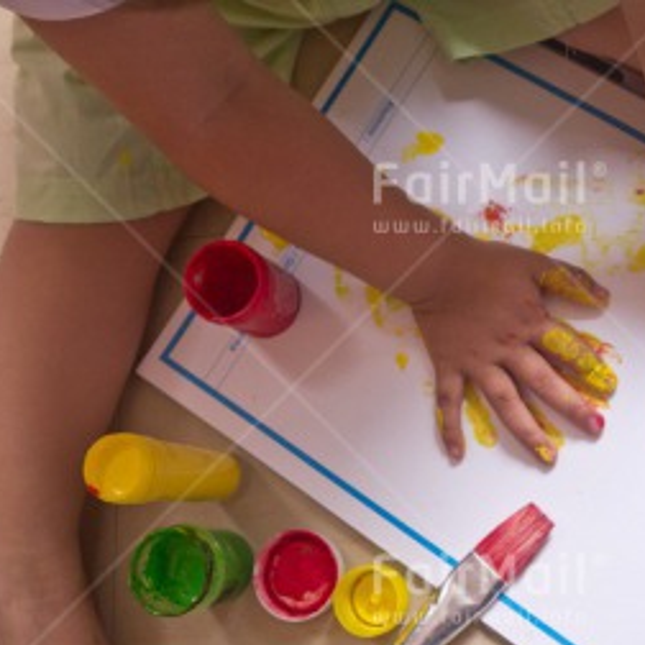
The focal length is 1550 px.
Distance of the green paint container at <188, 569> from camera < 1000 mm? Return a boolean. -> True
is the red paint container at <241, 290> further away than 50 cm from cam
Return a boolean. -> True
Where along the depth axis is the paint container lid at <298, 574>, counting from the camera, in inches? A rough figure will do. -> 25
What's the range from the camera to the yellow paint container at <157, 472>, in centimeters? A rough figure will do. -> 60
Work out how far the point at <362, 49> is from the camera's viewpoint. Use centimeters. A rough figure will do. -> 67
